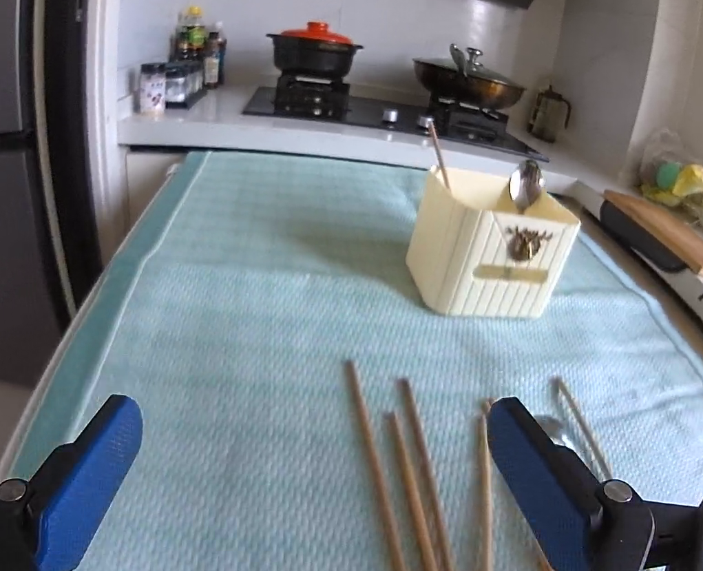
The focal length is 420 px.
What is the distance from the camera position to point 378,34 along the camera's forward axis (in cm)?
117.8

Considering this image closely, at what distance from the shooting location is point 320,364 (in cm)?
36.1

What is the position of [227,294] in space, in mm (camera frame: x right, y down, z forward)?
(-124, 9, 415)

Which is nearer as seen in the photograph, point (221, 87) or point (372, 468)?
point (372, 468)

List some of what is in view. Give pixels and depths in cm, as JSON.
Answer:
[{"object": "red-lidded pot", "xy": [315, 52], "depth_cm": 89.9}, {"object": "metal spoon", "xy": [525, 186], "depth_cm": 49.1}, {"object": "cream utensil holder", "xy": [490, 253], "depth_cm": 40.9}, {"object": "wok", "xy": [466, 82], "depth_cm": 93.0}, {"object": "light blue towel", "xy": [246, 306], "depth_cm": 41.0}]

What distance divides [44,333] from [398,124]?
1.037 metres

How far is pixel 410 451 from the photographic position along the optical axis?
0.980 feet

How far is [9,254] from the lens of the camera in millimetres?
761

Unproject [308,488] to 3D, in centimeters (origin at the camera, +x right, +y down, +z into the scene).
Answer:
(-2.7, 13.5, 26.0)

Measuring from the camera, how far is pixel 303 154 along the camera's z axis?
802 mm

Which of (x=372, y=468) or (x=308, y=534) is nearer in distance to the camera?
(x=308, y=534)

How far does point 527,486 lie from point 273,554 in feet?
0.627

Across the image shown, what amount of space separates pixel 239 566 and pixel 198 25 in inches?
48.99

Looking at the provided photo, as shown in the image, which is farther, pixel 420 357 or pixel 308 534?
pixel 420 357

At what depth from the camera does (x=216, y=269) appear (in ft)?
1.448

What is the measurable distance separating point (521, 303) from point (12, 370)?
132.0 centimetres

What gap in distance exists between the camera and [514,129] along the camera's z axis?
4.370 feet

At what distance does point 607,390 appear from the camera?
1.269 ft
